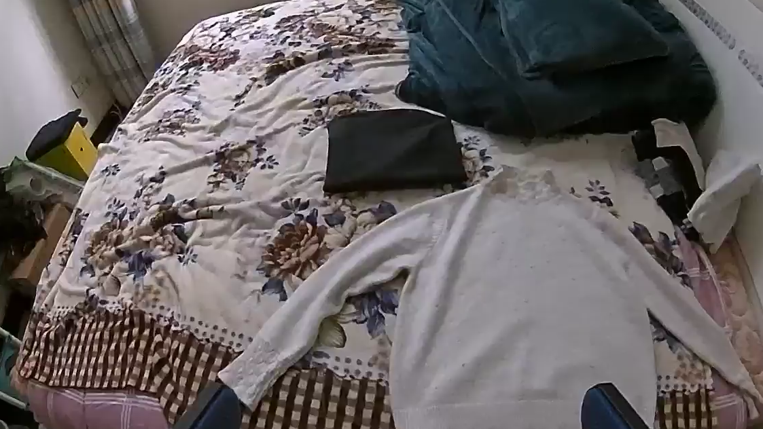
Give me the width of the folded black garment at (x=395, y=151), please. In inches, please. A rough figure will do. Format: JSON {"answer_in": 12}
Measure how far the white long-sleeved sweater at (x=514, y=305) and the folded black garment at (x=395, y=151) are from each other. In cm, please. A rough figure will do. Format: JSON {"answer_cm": 43}
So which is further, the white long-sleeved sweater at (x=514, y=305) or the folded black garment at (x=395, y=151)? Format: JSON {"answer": "folded black garment"}
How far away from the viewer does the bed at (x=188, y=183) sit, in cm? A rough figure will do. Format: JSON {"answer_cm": 91}
